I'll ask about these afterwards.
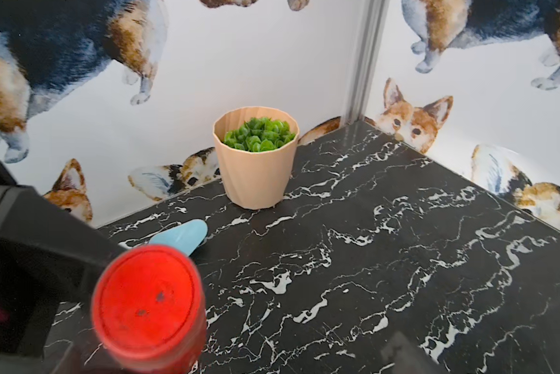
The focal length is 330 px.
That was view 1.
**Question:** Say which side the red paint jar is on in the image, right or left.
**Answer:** left

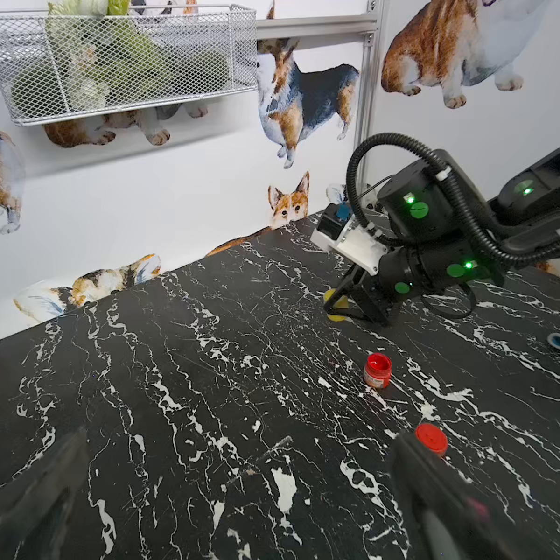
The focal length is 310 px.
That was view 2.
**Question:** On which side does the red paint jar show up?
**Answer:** right

